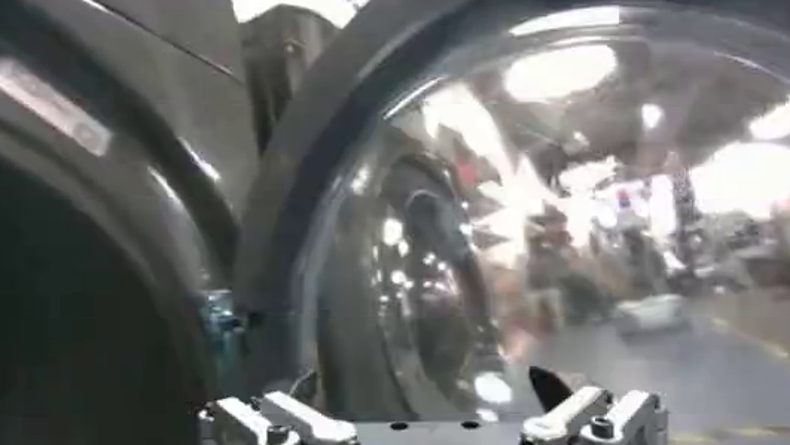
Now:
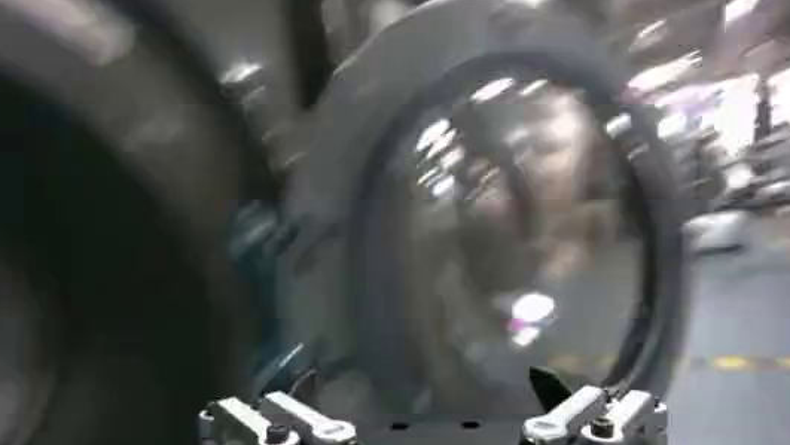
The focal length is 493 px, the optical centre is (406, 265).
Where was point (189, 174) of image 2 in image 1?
[172, 253]
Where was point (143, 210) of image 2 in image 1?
[125, 288]
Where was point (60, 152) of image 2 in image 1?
[48, 232]
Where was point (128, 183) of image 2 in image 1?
[112, 262]
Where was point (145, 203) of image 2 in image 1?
[127, 281]
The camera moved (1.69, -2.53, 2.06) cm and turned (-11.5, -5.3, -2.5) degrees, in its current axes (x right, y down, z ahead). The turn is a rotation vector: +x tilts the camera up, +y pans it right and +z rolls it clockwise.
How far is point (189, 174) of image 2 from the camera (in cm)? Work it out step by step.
Match in image 1: (172, 253)
Lens distortion: small
Corrected for the turn = (172, 253) rotated by (11.5, 5.3, 2.5) degrees = (223, 145)
Parallax in x = 223 − 189 = 34 px
Pixels from centre = 223 − 406 = -183 px
Depth = (focal length × move right − pixels from centre × move ahead) ÷ parallax = (493 × 1.69 − (-183) × 2.06) ÷ 34 = (833.17 − (-376.98)) ÷ 34 = 1210.15 ÷ 34 = 35.6 cm
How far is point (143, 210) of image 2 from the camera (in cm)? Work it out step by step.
Match in image 1: (125, 288)
Lens distortion: small
Corrected for the turn = (125, 288) rotated by (11.5, 5.3, 2.5) degrees = (181, 179)
Parallax in x = 181 − 143 = 38 px
Pixels from centre = 181 − 406 = -225 px
Depth = (focal length × move right − pixels from centre × move ahead) ÷ parallax = (493 × 1.69 − (-225) × 2.06) ÷ 38 = (833.17 − (-463.5)) ÷ 38 = 1296.67 ÷ 38 = 34.1 cm
